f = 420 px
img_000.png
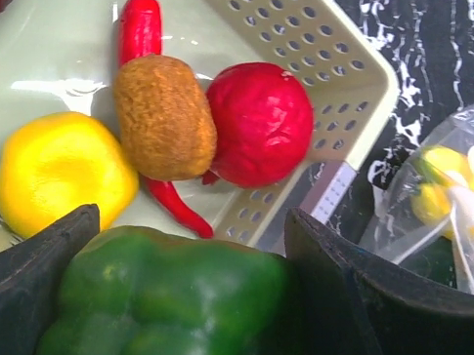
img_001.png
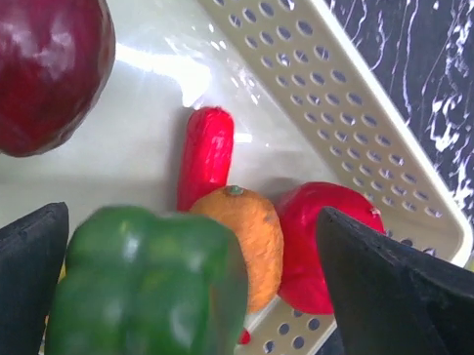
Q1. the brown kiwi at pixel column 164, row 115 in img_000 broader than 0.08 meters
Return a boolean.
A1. false

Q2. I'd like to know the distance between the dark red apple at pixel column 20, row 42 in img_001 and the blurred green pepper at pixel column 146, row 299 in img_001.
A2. The distance is about 0.100 meters.

